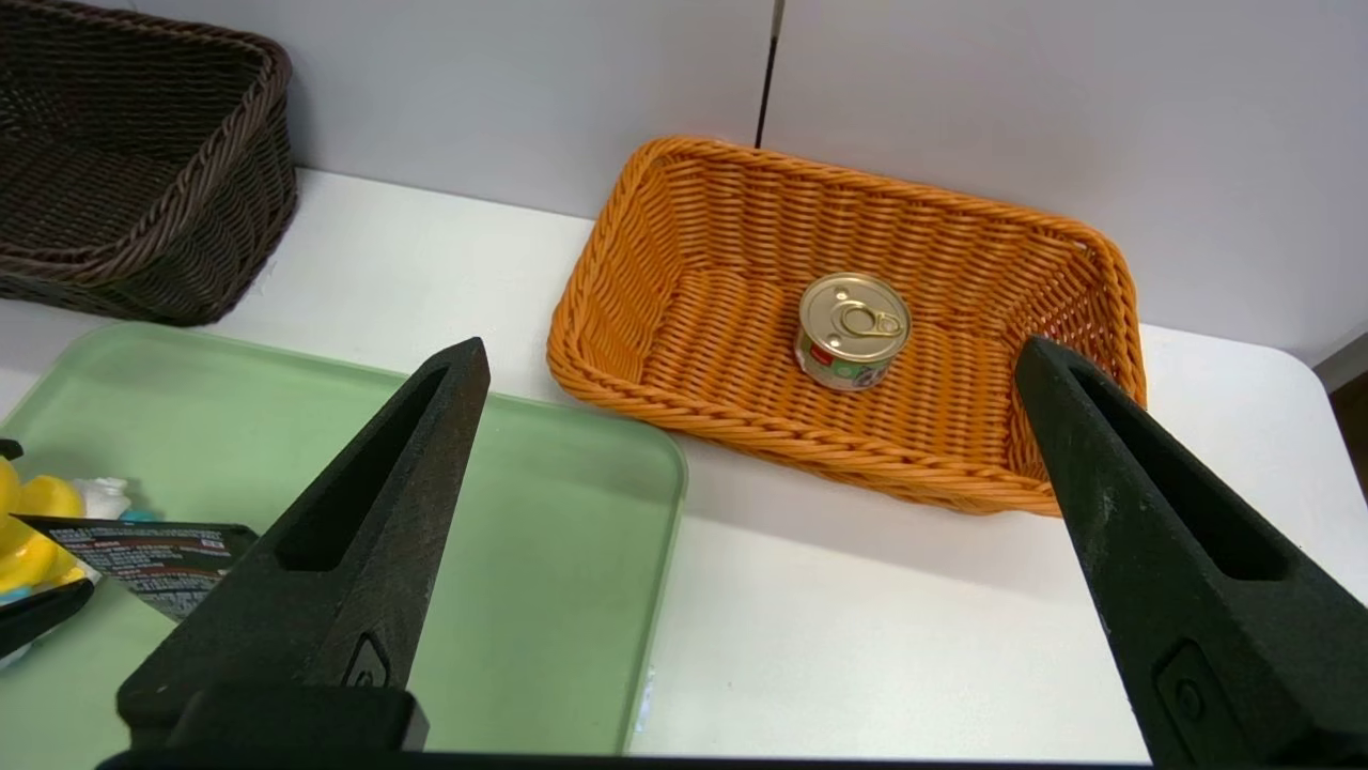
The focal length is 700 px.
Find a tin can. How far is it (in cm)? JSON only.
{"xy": [853, 328], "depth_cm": 41.0}
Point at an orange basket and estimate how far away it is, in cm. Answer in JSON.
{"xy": [684, 322], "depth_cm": 45.0}
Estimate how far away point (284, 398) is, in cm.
41.3
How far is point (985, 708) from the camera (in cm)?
34.1
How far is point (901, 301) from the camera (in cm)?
41.9
